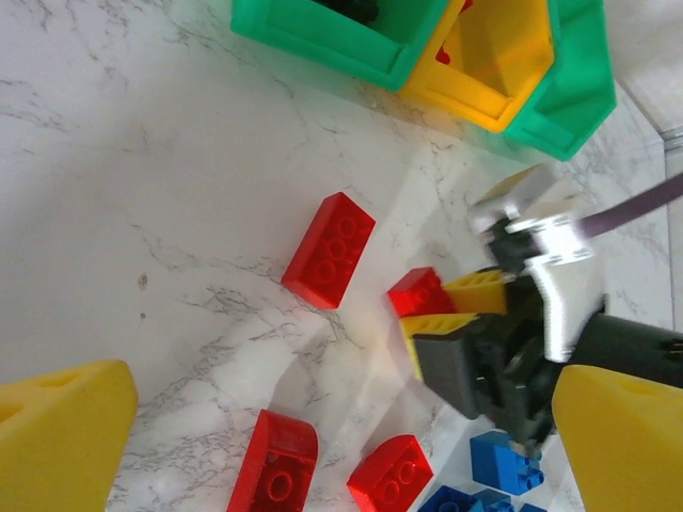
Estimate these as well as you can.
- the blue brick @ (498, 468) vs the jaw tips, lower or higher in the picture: Lower
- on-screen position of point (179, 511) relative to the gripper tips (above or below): Below
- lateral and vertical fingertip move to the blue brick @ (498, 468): Right by 4.5 inches / down by 8.4 inches
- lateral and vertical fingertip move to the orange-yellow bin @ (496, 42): Right by 5.1 inches / up by 2.2 inches
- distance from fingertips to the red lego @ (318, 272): 5.7 inches
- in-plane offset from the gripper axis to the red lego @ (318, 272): Left by 0.6 inches / down by 2.1 inches
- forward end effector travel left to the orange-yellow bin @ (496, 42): 13.2 inches
